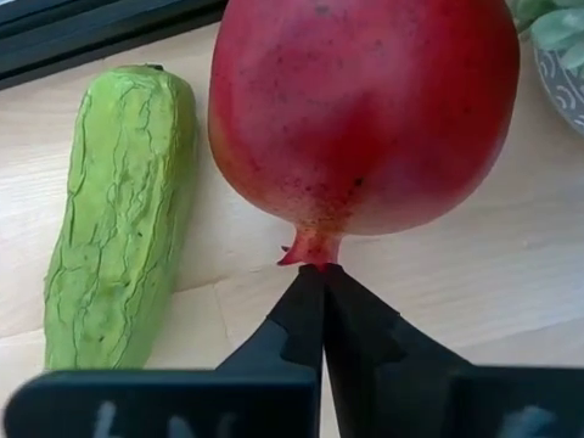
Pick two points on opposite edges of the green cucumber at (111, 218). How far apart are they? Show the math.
True size ≈ 3.9 cm
Opposite edges: (66, 210), (184, 232)
Size in the image = √((184 − 66)² + (232 − 210)²) = 120 px
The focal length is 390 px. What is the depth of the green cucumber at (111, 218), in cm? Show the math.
Depth = focal length × true size / size in the image = 390 × 3.9 / 120 = 12.7 cm
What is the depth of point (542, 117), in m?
0.14
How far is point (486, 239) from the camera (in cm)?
14.5
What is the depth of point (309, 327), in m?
0.07
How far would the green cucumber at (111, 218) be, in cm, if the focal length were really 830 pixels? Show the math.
Depth = focal length × true size / size in the image = 830 × 3.9 / 120 = 27.0 cm
